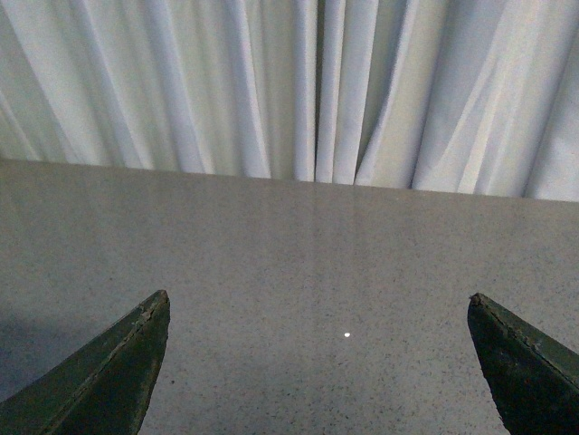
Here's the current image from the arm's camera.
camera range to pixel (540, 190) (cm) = 59.1
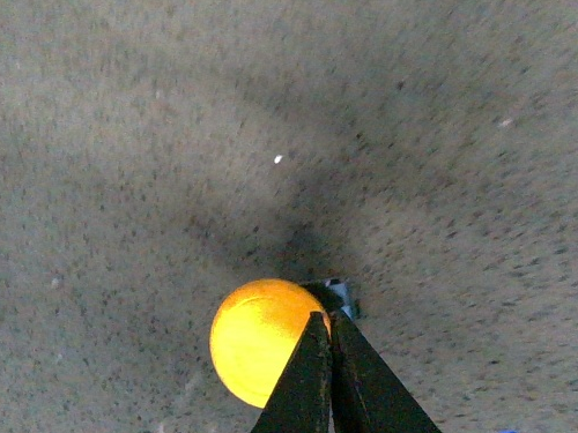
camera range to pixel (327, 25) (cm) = 21.0
